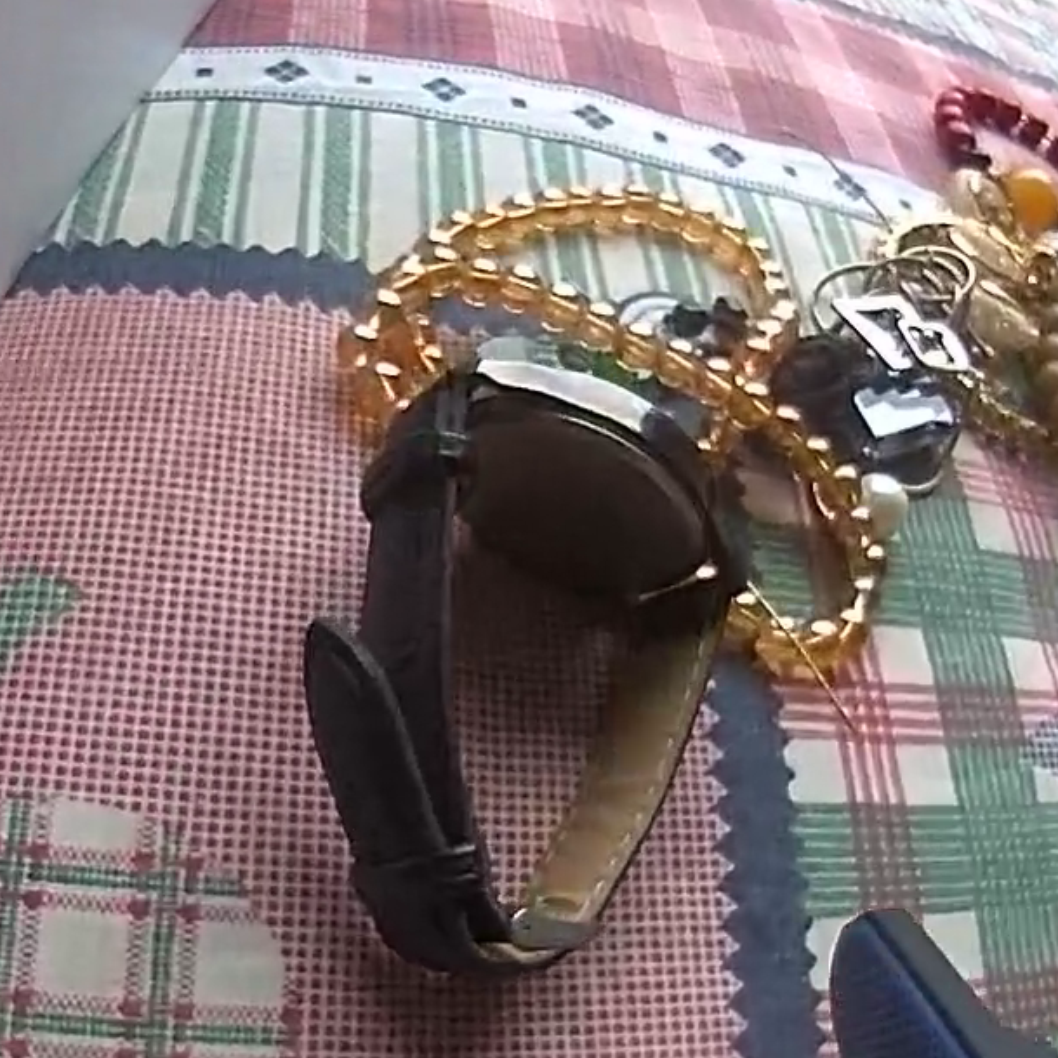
The black-strapped watch at column 529, row 447: how long?
Answer: Around 7.4 centimeters, longest side.
